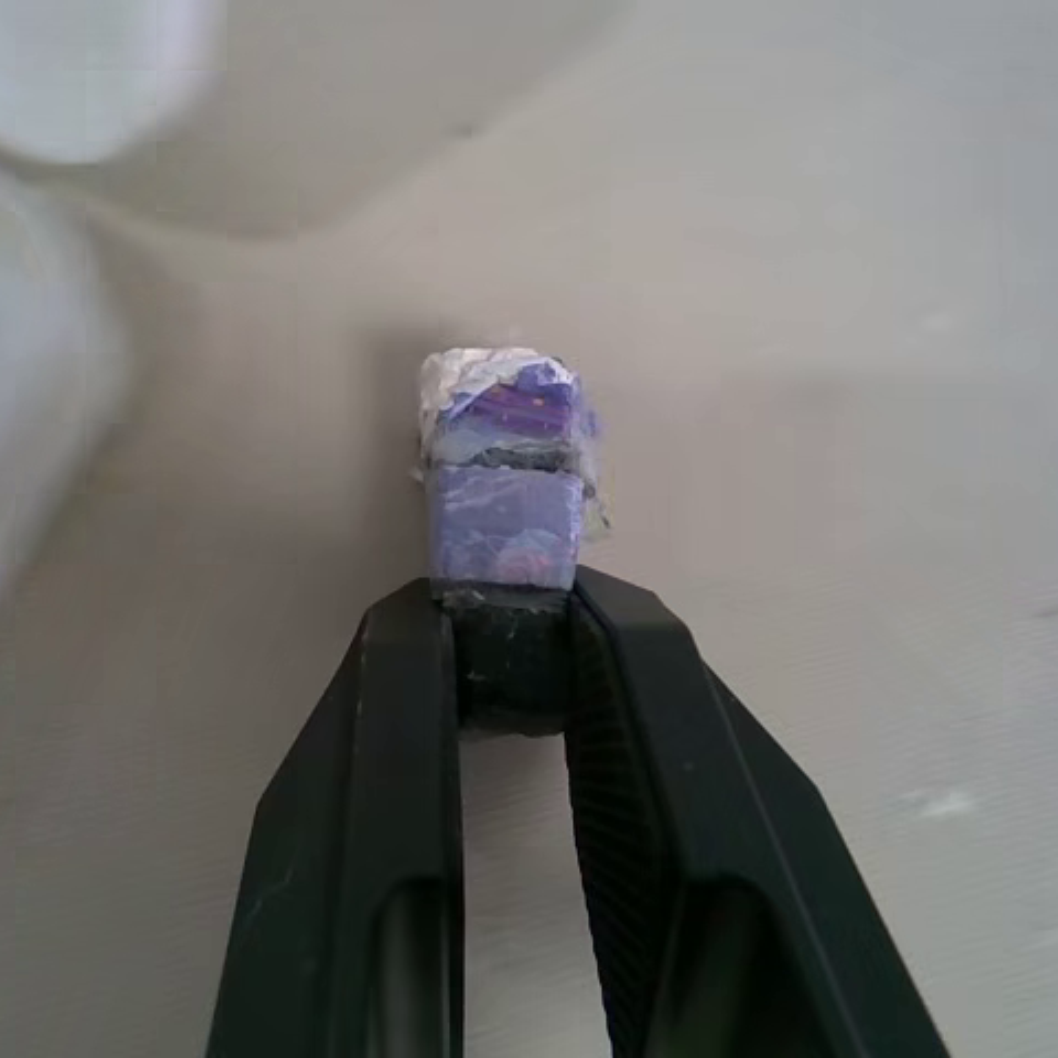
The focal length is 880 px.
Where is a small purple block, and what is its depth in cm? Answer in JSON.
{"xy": [505, 527], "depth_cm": 8.9}
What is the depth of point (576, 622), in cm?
8.4
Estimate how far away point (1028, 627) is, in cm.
11.4
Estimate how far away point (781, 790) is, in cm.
6.5
